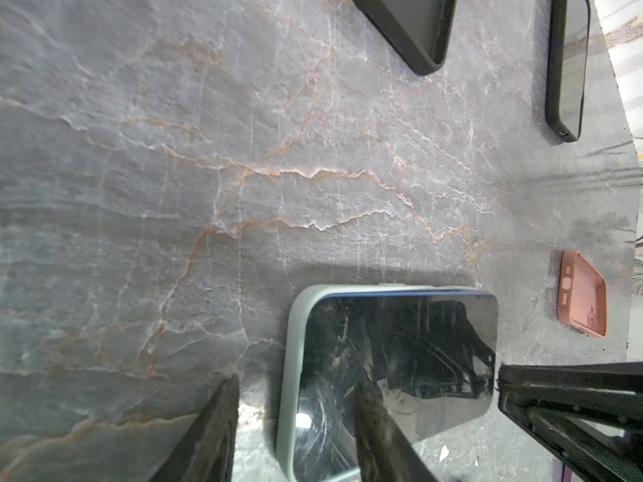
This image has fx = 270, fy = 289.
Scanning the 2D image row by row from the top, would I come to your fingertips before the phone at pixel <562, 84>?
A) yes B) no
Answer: B
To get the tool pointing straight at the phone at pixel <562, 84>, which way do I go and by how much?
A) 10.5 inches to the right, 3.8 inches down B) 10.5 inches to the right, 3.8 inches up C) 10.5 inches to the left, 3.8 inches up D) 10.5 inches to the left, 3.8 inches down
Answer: B
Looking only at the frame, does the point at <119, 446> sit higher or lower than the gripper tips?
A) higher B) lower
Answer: B
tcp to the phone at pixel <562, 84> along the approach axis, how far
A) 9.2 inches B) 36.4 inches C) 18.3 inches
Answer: A
